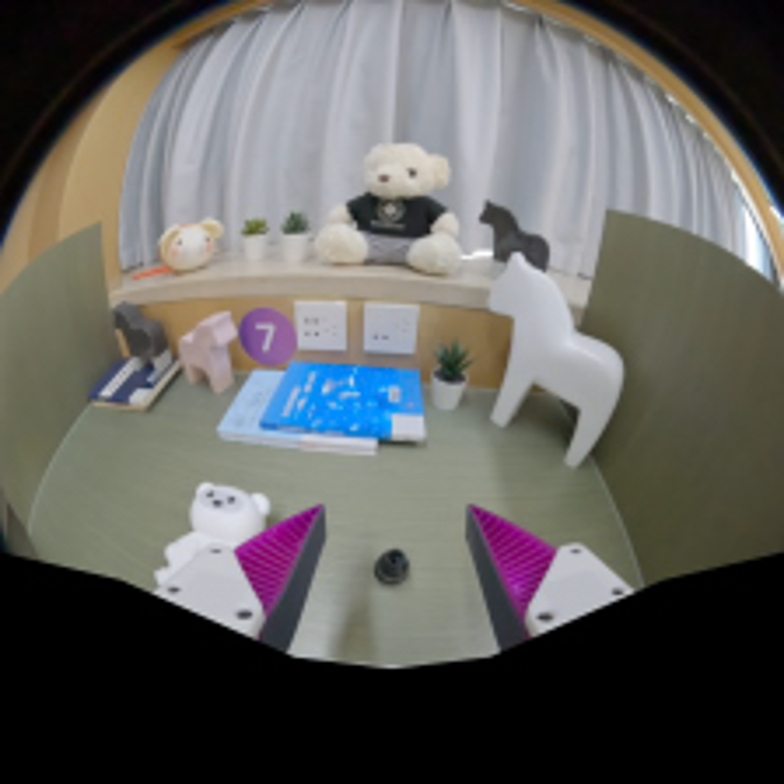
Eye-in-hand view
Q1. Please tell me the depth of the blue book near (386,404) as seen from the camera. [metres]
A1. 0.460 metres.

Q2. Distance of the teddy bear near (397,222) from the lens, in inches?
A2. 18.3 inches.

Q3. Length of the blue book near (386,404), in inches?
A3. 9.0 inches.

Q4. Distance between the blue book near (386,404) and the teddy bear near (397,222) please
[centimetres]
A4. 30.7 centimetres.

